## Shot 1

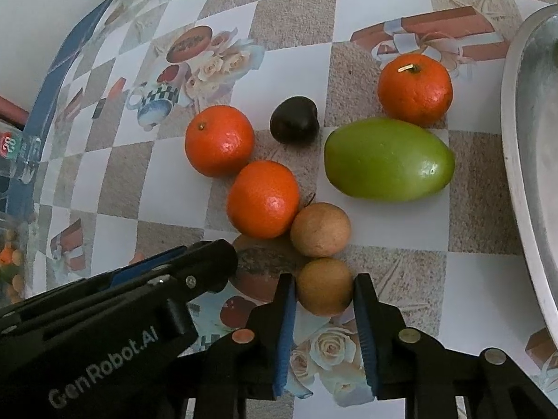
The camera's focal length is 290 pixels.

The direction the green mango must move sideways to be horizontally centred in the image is left.
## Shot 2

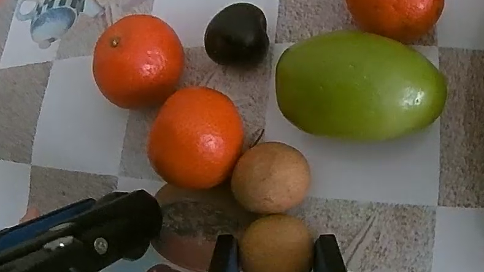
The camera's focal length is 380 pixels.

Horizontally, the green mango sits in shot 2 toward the right.
